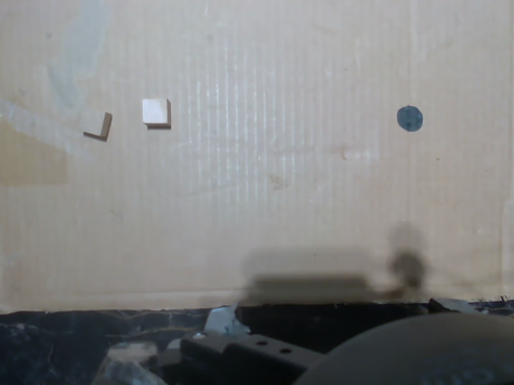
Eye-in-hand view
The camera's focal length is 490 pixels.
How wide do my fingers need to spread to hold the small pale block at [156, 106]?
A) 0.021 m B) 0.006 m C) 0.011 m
A
